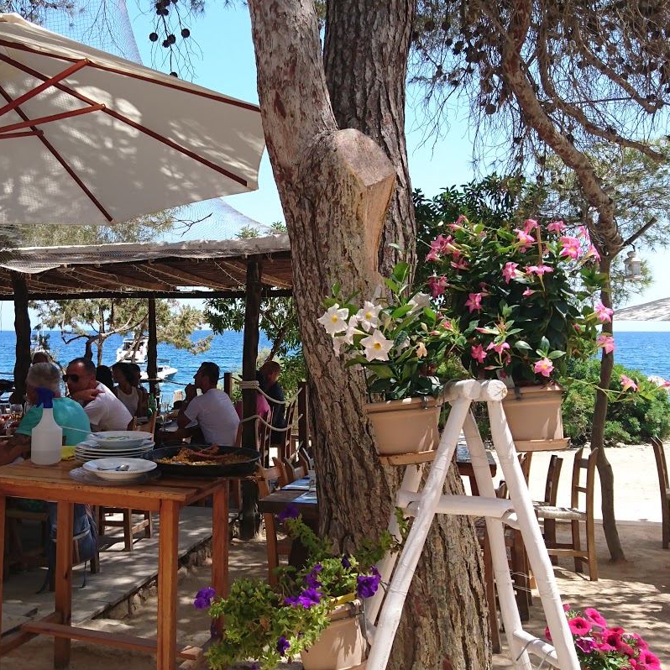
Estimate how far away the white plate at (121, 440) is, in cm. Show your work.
Edges: (81, 442), (152, 440)
True span ≈ 26.6 cm
Span in the image = sqrt((152 - 81)^2 + (442 - 440)^2) = 71 px
Focal length ≈ 820 px
Depth = focal length * true span / span in the image = 820 * 26.6 / 71 = 307.2 cm
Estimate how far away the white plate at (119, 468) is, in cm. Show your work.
Edges: (83, 466), (157, 466)
True span ≈ 24.5 cm
Span in the image = 157 - 83 = 74 px
Depth = focal length * true span / span in the image = 820 * 24.5 / 74 = 271.5 cm
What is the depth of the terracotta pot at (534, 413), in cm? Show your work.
Edges: (531, 385), (537, 451)
True span ≈ 15.5 cm
Span in the image = sqrt((537 - 531)^2 + (451 - 385)^2) = 66 px
Depth = focal length * true span / span in the image = 820 * 15.5 / 66 = 192.6 cm
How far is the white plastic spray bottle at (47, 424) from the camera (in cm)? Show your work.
Edges: (46, 388), (46, 465)
True span ≈ 28.4 cm
Span in the image = 465 - 388 = 77 px
Depth = focal length * true span / span in the image = 820 * 28.4 / 77 = 302.4 cm
